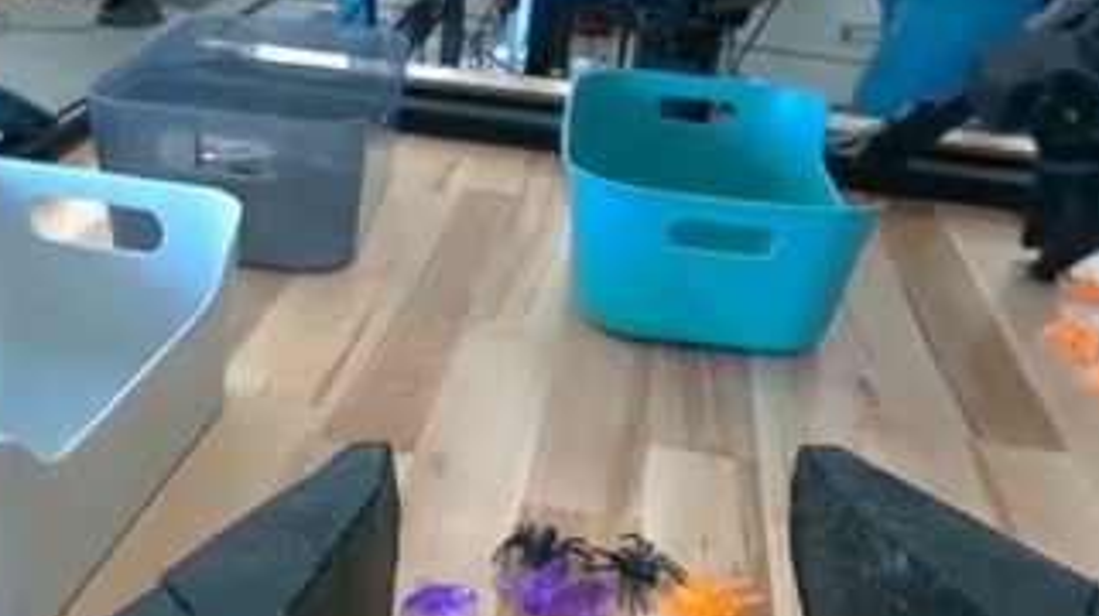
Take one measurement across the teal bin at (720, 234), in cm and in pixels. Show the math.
Physical span ≈ 12.7 cm
Opposite edges: (575, 198), (871, 228)
Span in the image = sqrt((871 - 575)^2 + (228 - 198)^2) = 298 px
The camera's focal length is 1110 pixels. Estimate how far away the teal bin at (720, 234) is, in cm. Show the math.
Depth = focal length * physical span / span in the image = 1110 * 12.7 / 298 = 47.3 cm
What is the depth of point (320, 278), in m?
0.55
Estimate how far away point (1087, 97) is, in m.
0.54
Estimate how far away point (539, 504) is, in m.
0.40
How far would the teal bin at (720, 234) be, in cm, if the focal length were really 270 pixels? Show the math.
Depth = focal length * physical span / span in the image = 270 * 12.7 / 298 = 11.5 cm
